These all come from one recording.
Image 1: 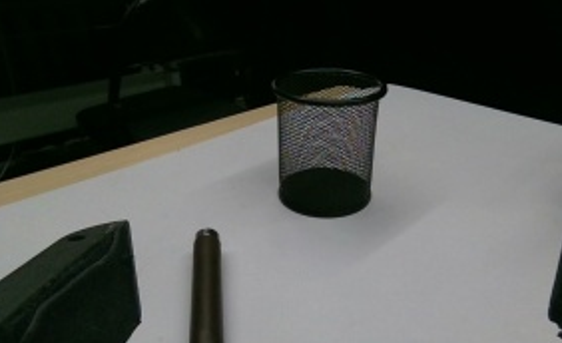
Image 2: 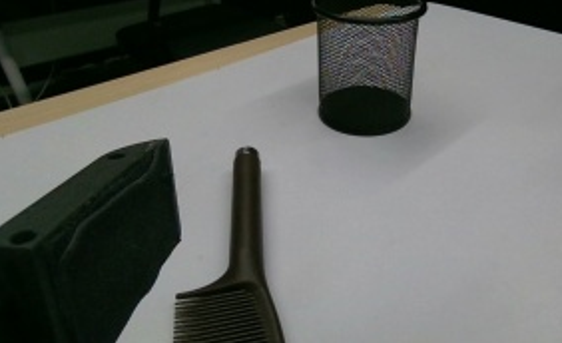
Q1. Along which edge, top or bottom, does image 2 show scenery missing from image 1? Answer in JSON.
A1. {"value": "bottom"}

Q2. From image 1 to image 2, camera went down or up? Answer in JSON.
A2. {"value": "down"}

